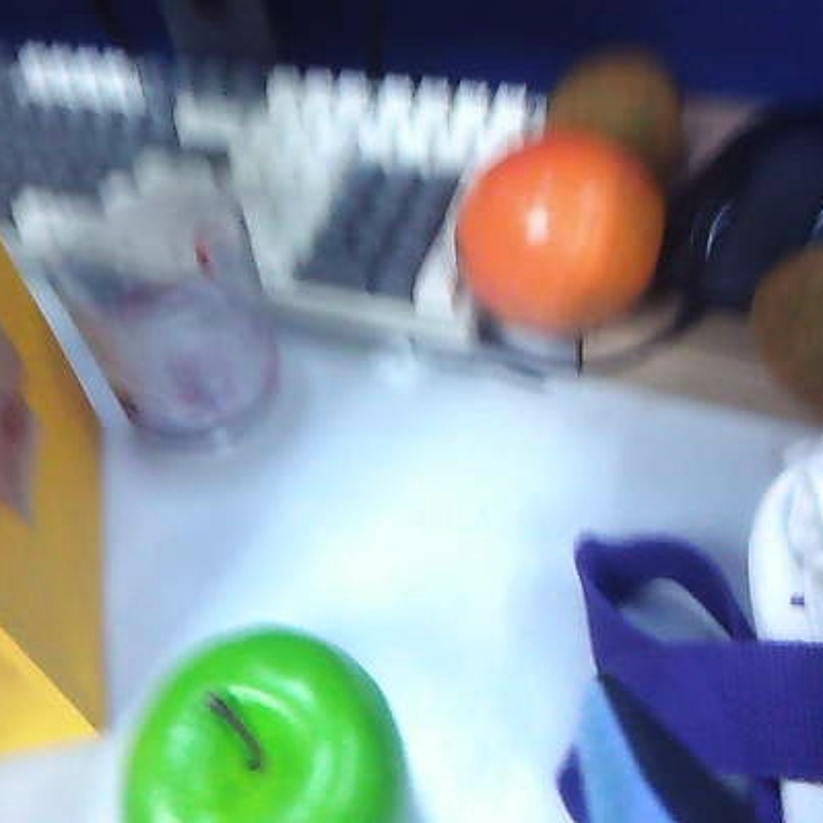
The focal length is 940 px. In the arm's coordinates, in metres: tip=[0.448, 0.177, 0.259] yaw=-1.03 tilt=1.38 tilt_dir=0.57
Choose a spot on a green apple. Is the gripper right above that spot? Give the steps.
Green apple: at (273, 729)
Where the gripper would land: below the picture
Offset right in the picture ≈ -0.027 m
Offset up in the picture ≈ 0.065 m
Picture right, in the arm's axes = (cos(yaw), sin(yaw)) = (cos(-1.03), sin(-1.03)) = (0.515, -0.857)
Picture up, in the arm's axes = (-sin(yaw), cos(yaw)) = (0.857, 0.515)
Move = offset right × picture right + offset up × picture up = -0.027 × (0.515, -0.857) + 0.065 × (0.857, 0.515) = (0.042, 0.057) m
Target = tip + move = (0.448, 0.177) + (0.042, 0.057) = (0.490, 0.234) m
Distance to move = √(0.042² + 0.057²) = 0.071 m
Lined up (within 0.02 m)? 0.071 ≥ 0.02, so no
